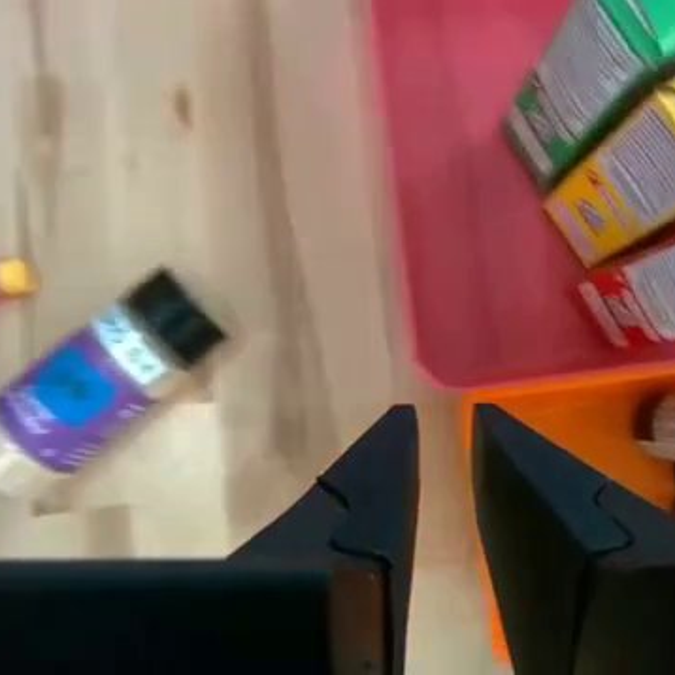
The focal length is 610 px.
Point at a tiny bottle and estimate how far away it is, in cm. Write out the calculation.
Location: (93, 385)
Endpoints: (55, 349), (119, 432)
Size in pixels = sqrt((119 - 55)^2 + (432 - 349)^2) = 105 px
Actual size: about 4.4 cm
Depth = focal length * actual size / size in pixels = 610 * 4.4 / 105 = 25.6 cm
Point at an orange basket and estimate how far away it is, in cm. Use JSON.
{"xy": [579, 411], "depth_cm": 31.7}
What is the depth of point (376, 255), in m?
0.320
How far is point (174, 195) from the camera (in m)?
0.313
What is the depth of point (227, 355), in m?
0.305
